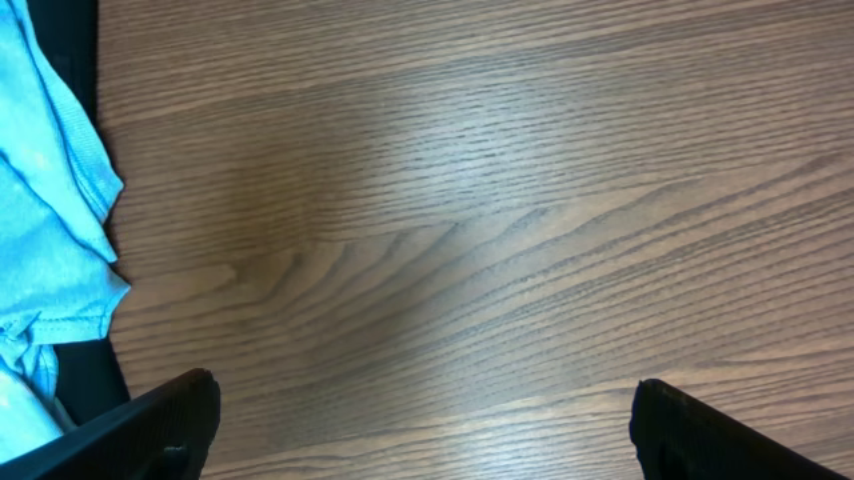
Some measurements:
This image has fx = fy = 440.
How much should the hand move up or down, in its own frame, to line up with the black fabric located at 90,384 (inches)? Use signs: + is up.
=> -4.3
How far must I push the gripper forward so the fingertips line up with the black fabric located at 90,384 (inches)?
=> 4.5
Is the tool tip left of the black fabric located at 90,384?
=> no
